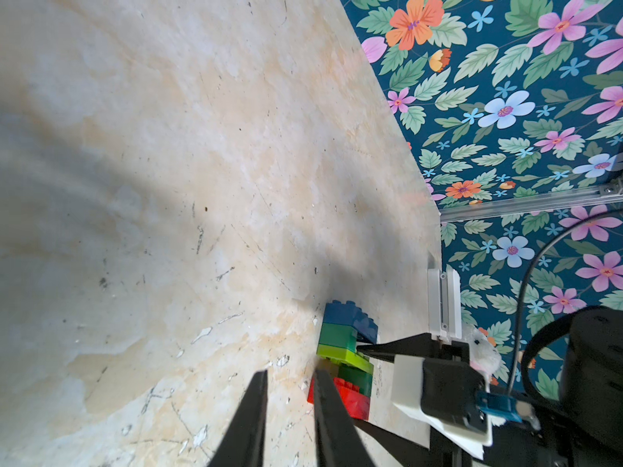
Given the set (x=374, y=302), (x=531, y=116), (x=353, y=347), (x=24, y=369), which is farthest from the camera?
(x=531, y=116)

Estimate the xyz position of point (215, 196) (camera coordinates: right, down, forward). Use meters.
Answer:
(-0.067, -0.024, 0.176)

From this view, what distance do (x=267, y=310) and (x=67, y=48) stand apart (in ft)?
0.604

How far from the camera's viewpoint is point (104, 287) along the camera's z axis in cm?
11.9

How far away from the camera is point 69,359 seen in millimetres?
106

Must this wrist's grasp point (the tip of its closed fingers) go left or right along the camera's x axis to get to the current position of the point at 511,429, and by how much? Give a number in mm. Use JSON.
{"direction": "right", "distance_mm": 146}

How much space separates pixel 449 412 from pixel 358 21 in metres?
0.490

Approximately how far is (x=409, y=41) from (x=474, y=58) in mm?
119

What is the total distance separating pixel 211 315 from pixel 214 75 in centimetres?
15.9

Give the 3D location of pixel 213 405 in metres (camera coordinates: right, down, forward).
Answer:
(-0.062, 0.101, 0.159)

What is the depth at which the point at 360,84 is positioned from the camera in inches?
16.68

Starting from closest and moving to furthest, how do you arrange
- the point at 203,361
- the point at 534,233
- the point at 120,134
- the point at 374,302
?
the point at 120,134
the point at 203,361
the point at 374,302
the point at 534,233

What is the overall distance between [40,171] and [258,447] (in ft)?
0.441

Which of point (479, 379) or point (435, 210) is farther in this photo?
point (435, 210)

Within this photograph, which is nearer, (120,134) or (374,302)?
(120,134)

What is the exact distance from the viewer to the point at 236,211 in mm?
190

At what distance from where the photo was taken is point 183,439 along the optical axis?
0.467ft

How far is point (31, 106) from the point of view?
10.5 centimetres

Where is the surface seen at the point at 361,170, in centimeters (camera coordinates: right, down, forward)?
(7.1, -8.6, 38.8)

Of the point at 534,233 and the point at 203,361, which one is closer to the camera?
the point at 203,361

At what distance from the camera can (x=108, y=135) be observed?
12.7cm

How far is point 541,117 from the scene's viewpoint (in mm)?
568

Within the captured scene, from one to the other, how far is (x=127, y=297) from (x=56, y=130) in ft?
0.261

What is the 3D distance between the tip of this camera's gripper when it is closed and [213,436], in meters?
0.107

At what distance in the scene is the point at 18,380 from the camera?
3.67 inches

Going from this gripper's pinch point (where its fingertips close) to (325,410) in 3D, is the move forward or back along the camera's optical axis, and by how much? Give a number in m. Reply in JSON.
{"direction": "back", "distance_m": 0.021}

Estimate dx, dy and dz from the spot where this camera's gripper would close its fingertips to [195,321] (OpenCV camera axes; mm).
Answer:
(-65, -1, 60)
